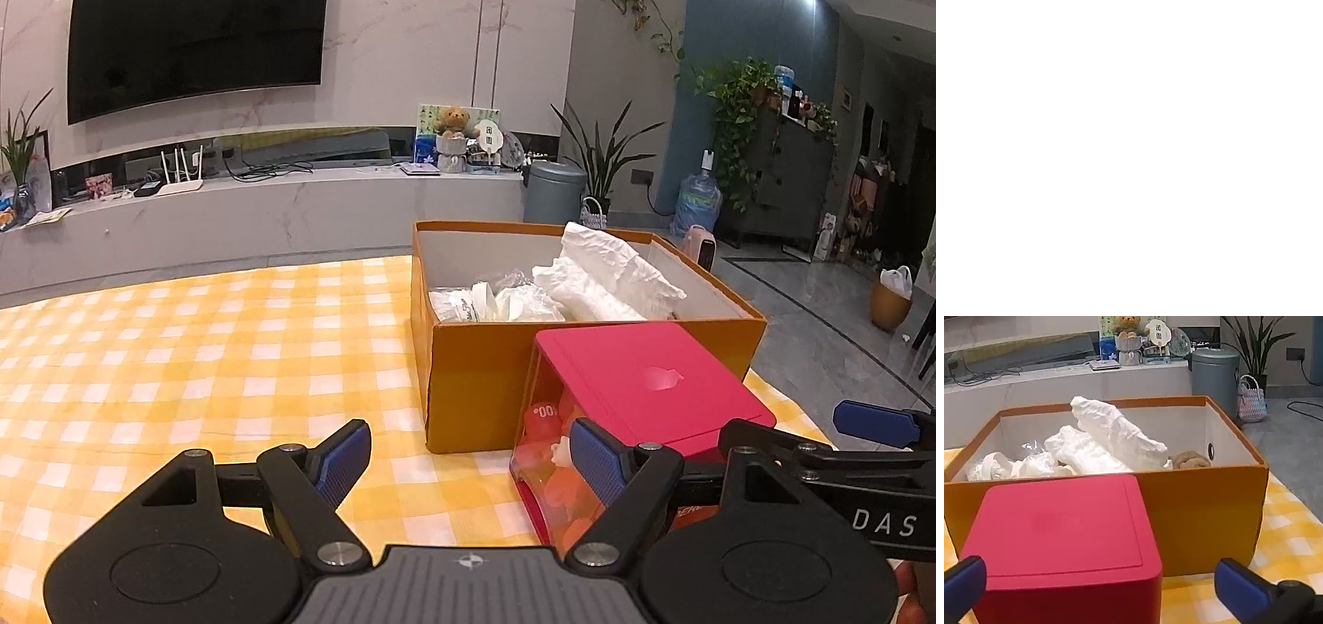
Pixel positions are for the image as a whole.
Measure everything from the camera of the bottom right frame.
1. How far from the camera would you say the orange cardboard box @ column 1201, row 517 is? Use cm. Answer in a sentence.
In this image, the depth of the orange cardboard box @ column 1201, row 517 is roughly 30.4 cm.
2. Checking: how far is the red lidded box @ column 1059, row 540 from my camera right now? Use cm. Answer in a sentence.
From the viewpoint of this photo, the red lidded box @ column 1059, row 540 is 20.6 cm away.
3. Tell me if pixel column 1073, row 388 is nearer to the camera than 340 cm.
yes
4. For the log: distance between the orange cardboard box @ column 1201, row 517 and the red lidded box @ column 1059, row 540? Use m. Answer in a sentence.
The 3D distance between the orange cardboard box @ column 1201, row 517 and the red lidded box @ column 1059, row 540 comes to 0.142 m.
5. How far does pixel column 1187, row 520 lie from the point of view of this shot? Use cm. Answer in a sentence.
The range from the camera to pixel column 1187, row 520 is 30.3 cm.
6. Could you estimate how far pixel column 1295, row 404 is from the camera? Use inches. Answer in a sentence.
Pixel column 1295, row 404 sits 84.9 in from the camera.
